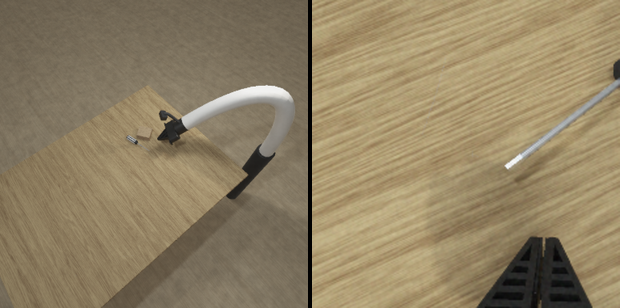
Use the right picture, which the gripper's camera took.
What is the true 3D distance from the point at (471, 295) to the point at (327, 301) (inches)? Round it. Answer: They're about 3 inches apart.
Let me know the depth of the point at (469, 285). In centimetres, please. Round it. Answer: 21 centimetres from the camera.
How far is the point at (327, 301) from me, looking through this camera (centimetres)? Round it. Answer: Depth: 23 centimetres.
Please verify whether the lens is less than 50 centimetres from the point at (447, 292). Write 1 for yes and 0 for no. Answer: 1
